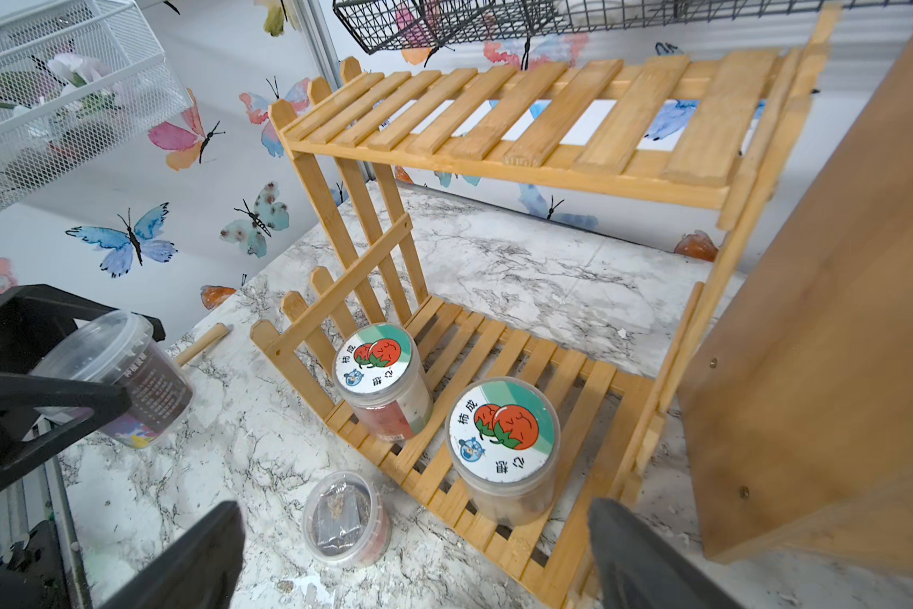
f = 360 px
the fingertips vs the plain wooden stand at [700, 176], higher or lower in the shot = lower
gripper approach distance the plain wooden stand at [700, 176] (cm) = 7.1
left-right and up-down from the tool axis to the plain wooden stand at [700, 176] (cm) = right 10.1 and up 7.3
